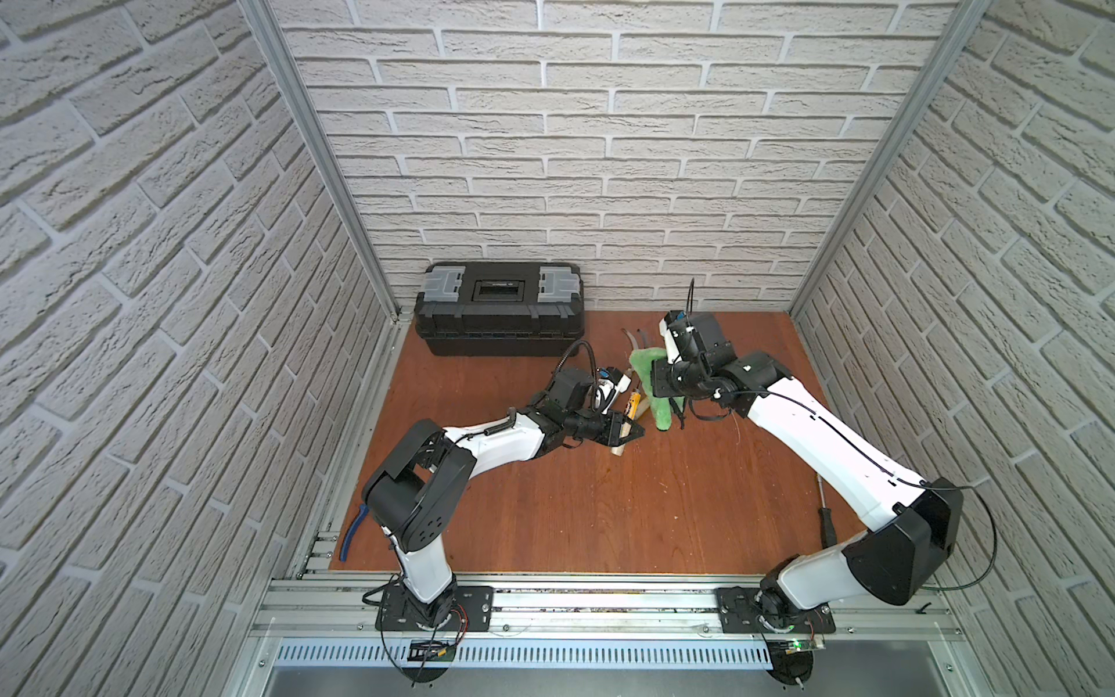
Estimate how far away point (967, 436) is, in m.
0.718
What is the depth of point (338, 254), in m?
0.991
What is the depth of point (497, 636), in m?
0.739
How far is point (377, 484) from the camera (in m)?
0.495
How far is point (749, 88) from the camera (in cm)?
81.8
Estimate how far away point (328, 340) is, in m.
0.950
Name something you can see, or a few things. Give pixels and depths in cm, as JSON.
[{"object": "aluminium front rail frame", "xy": [537, 621], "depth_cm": 74.5}, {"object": "black plastic toolbox", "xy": [462, 309], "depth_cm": 99.6}]
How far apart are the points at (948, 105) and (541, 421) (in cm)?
92.6
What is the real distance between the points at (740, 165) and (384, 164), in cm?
79.5
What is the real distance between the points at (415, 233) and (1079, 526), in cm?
130.9
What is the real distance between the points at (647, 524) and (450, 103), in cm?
93.4
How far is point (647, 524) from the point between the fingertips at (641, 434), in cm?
18.7
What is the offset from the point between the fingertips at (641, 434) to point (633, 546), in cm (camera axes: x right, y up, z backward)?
-1.7, -22.1, 1.1
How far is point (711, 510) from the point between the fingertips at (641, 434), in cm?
22.6
